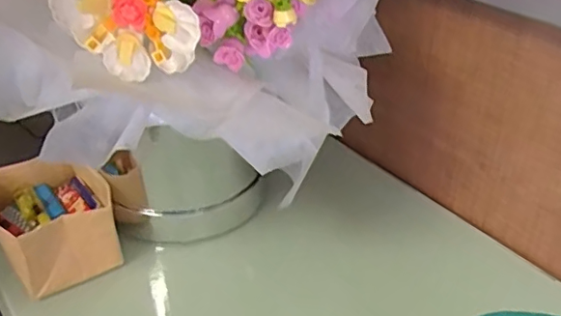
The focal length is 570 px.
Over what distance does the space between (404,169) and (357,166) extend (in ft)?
0.177

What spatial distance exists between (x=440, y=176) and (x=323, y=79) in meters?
0.236

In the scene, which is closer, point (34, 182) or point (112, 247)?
point (112, 247)

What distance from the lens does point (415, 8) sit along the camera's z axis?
1.774 ft

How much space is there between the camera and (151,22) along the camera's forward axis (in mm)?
357

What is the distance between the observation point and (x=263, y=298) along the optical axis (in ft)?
2.047

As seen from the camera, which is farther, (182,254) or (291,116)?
(182,254)

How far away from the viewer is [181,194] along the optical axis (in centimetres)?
58.2

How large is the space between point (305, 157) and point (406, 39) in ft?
0.669

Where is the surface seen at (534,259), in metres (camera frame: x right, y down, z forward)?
(0.236, 0.094, 0.521)

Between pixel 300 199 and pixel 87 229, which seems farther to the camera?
pixel 300 199

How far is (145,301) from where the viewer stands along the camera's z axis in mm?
554

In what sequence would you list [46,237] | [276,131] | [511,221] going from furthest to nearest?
[511,221]
[46,237]
[276,131]

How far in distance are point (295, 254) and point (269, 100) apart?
28.1 cm

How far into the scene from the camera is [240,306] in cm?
61.1

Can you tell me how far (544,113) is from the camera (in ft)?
1.507

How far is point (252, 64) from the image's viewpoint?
439 mm

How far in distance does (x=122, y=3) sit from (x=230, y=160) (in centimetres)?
25.0

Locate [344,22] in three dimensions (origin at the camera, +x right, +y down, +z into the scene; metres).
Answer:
(0.049, -0.103, 0.435)

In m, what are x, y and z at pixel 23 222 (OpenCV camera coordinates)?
(-0.236, 0.059, 0.527)

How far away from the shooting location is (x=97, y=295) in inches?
20.49

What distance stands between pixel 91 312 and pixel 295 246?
0.731 ft

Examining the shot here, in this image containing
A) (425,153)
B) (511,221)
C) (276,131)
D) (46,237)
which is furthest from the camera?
(425,153)
